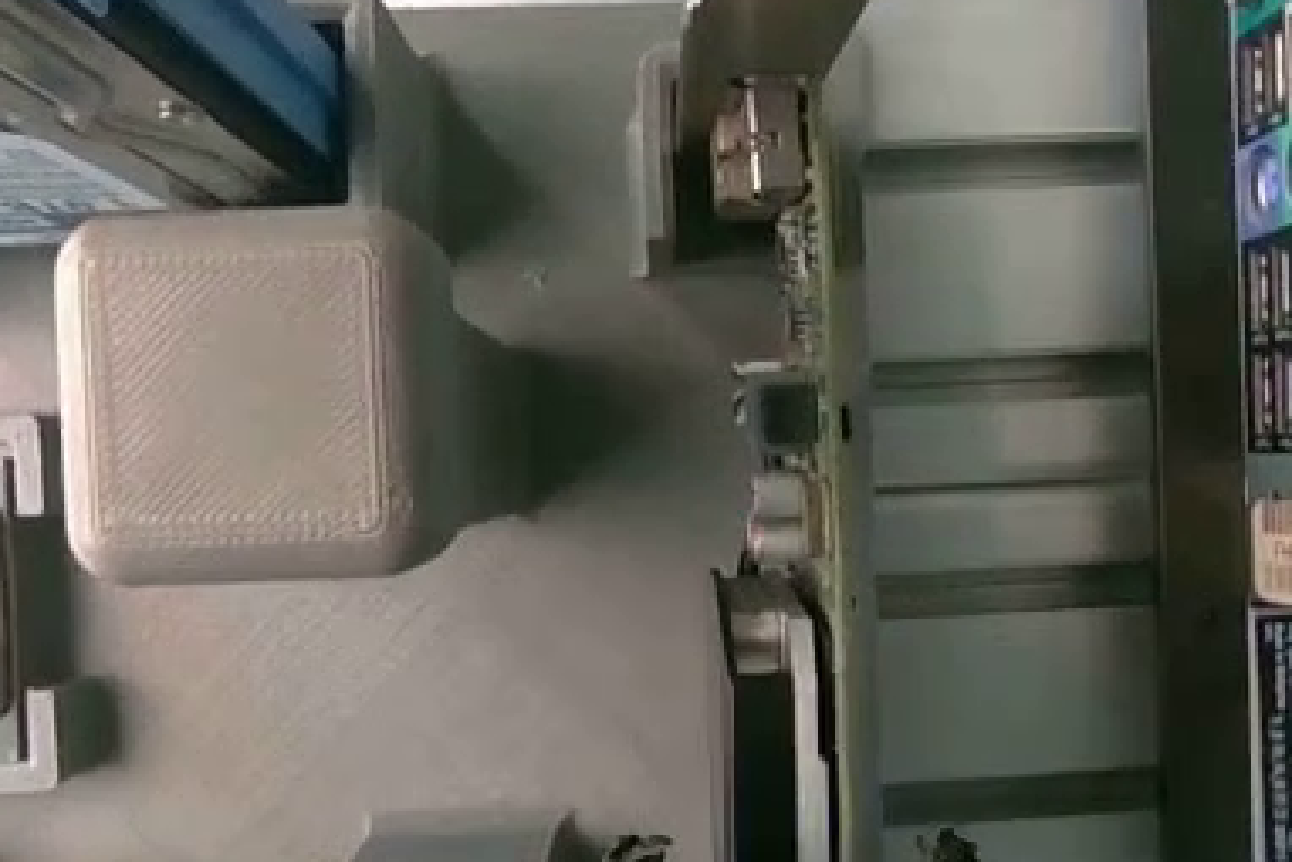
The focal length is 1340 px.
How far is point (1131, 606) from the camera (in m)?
0.252
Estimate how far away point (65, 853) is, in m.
0.241
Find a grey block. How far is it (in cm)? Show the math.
Position in the image: (275, 373)
Endpoints: (269, 211), (288, 575)
Size in pixels = √((288 − 269)² + (575 − 211)²) = 364 px
Actual size ≈ 2.8 cm
Distance from the camera = focal length × actual size ÷ size in pixels = 1340 × 2.8 ÷ 364 = 10.3 cm
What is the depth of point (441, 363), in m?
0.110
